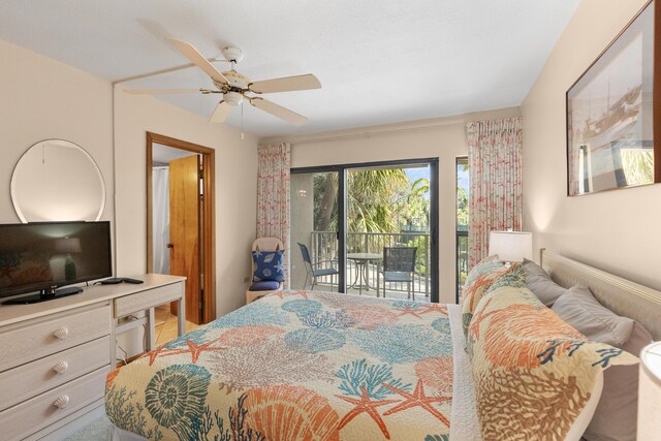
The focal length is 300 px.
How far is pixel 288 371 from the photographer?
54.2 inches

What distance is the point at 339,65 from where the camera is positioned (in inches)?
96.3

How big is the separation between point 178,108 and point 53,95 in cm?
120

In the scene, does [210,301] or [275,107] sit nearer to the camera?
[275,107]

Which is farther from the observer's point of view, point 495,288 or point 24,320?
point 24,320

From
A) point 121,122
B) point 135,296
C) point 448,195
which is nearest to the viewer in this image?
point 135,296

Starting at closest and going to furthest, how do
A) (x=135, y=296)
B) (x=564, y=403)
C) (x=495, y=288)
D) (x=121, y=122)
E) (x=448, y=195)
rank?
1. (x=564, y=403)
2. (x=495, y=288)
3. (x=135, y=296)
4. (x=121, y=122)
5. (x=448, y=195)

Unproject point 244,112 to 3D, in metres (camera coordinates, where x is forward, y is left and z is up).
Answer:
(3.55, 1.03, 1.30)

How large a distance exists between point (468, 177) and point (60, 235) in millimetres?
4067

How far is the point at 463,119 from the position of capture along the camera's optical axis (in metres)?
3.64

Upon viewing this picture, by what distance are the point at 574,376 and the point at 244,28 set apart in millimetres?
2362

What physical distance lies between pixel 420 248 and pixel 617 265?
294 centimetres

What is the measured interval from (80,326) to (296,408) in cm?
185

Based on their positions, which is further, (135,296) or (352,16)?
(135,296)

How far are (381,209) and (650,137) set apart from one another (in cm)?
355

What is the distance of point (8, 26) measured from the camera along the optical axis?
1943mm

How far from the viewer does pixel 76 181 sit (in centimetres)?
257

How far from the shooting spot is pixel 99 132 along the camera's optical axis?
2723 mm

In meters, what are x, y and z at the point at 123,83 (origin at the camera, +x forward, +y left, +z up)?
(2.78, 1.94, 1.29)

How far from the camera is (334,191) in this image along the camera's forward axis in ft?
15.0

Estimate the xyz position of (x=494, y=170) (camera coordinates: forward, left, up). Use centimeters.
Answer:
(347, -192, 58)

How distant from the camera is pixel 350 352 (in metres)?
1.55

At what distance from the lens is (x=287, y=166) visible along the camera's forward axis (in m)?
4.58
